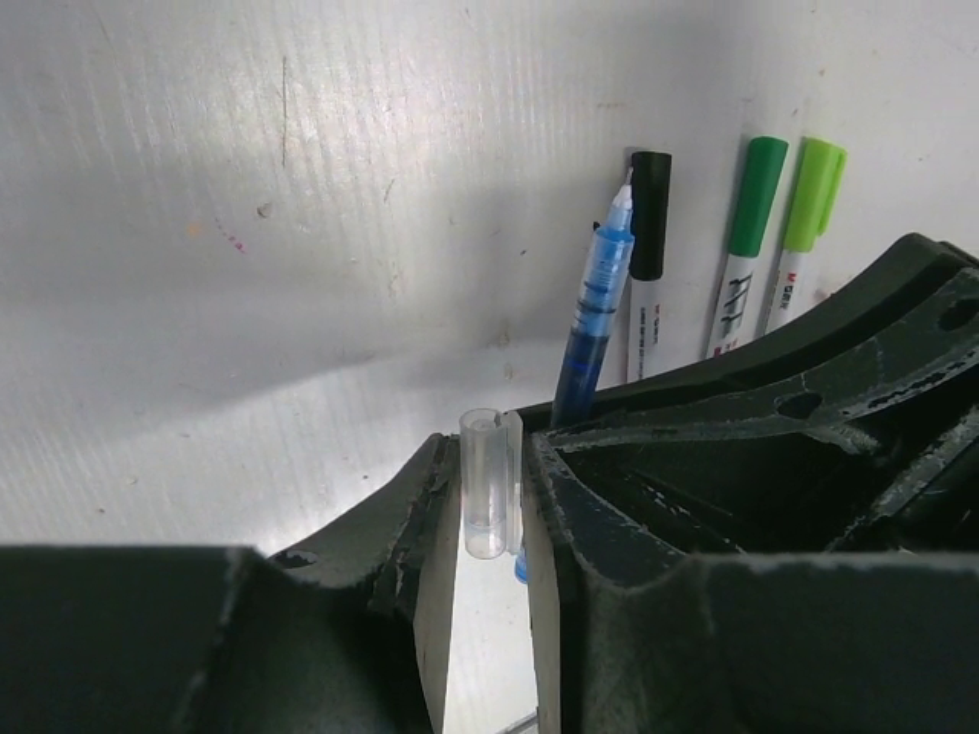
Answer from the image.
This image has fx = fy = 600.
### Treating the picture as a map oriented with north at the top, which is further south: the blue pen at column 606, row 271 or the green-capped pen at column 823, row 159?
The blue pen.

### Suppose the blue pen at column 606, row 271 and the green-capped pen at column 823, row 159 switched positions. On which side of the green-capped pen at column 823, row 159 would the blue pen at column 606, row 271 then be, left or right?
Right.

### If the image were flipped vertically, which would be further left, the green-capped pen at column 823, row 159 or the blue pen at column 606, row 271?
The blue pen.

